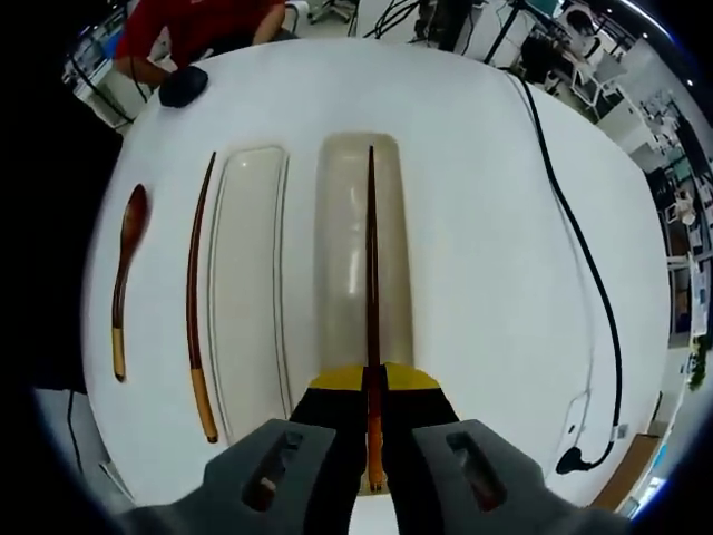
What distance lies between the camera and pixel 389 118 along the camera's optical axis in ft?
0.58

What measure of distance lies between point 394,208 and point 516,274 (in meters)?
0.11

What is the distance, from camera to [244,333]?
0.429ft

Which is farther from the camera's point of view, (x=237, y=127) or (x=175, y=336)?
(x=237, y=127)

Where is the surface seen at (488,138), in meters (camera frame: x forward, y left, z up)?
(0.186, -0.116, 0.118)

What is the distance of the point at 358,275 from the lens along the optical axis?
0.14 metres

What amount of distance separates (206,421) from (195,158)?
0.715ft

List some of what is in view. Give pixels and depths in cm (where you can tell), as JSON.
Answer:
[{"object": "beige cutlery case", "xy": [340, 256], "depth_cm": 14.4}, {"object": "dark wooden chopstick", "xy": [370, 268], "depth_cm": 14.4}, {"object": "white table", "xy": [490, 222], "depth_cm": 16.4}, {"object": "black mouse", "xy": [182, 86]}, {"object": "black cable", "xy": [583, 245]}, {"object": "wooden spoon", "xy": [125, 273]}]

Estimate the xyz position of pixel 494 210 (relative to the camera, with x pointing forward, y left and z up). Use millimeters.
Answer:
(167, -100, 40)

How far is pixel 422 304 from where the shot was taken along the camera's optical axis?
0.477 feet

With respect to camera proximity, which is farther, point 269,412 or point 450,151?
point 450,151

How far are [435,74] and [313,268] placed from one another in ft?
0.84

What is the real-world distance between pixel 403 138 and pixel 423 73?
0.410ft

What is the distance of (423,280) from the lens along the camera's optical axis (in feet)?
0.49

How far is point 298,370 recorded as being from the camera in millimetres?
129

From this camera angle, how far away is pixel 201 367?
0.12 m

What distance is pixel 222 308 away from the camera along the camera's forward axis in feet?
0.44

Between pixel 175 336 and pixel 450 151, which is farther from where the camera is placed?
pixel 450 151
